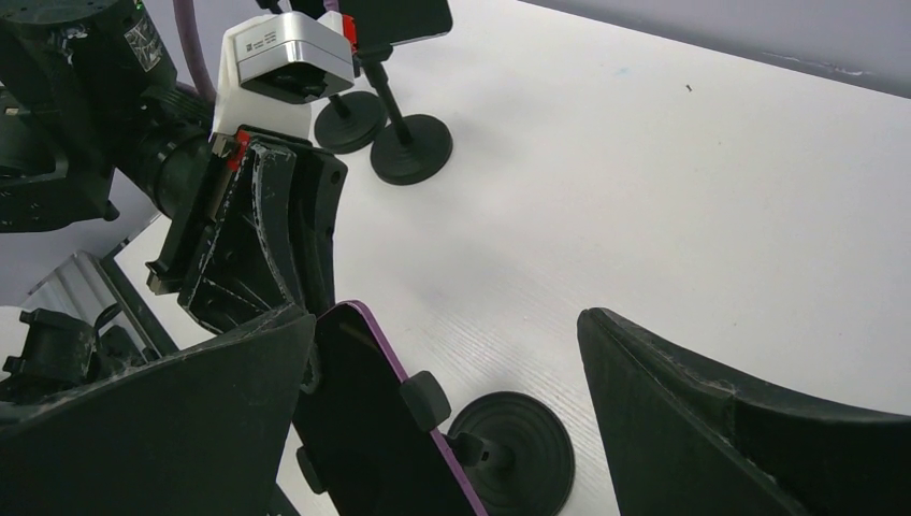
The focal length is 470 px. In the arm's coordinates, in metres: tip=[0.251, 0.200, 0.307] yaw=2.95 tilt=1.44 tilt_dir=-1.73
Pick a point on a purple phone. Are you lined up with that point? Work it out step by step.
Purple phone: at (384, 467)
Going straight down, the gripper lands at: (539, 455)
Offset right in the picture ~ -0.058 m
Offset up in the picture ~ -0.032 m
Picture right, in the arm's axes = (cos(yaw), sin(yaw)) = (cos(2.95), sin(2.95)) = (-0.982, 0.190)
Picture up, in the arm's axes = (-sin(yaw), cos(yaw)) = (-0.190, -0.982)
Move = offset right * picture right + offset up * picture up = -0.058 * (-0.982, 0.190) + (-0.032) * (-0.190, -0.982) = (0.063, 0.020) m
Target = tip + move = (0.251, 0.200) + (0.063, 0.020) = (0.314, 0.220) m
Distance to move = sqrt(0.063**2 + 0.020**2) = 0.066 m
Lined up (within 0.02 m)? 0.066 >= 0.02, so no
